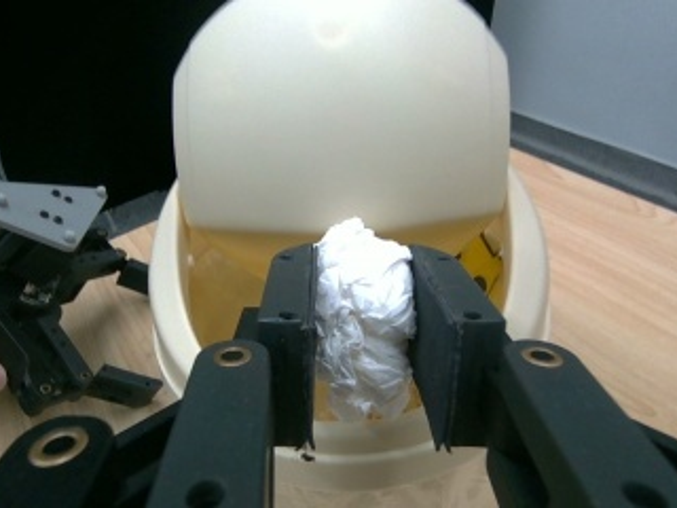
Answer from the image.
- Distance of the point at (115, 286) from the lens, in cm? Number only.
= 37.7
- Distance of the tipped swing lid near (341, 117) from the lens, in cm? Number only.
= 10.7
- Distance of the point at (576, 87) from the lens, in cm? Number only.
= 144.8
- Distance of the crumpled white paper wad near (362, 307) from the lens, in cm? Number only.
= 9.0
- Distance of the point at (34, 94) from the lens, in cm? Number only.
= 110.6
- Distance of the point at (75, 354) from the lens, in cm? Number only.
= 25.7
